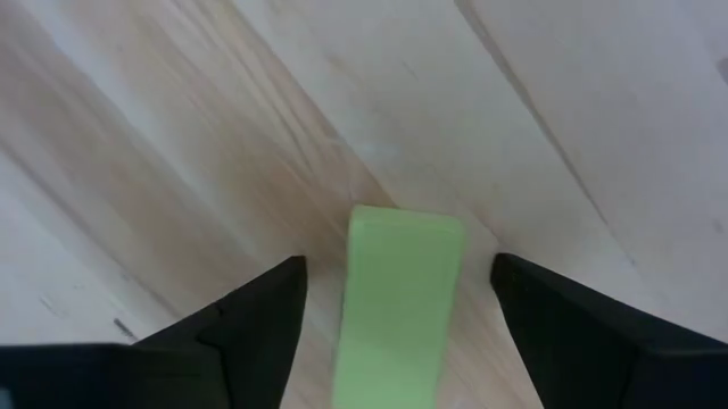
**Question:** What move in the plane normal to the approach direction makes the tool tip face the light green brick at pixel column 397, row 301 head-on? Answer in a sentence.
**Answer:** Move 0.002 metres to the left and 0.005 metres down.

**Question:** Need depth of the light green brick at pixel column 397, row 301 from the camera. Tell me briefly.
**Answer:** Looks like 0.104 metres.

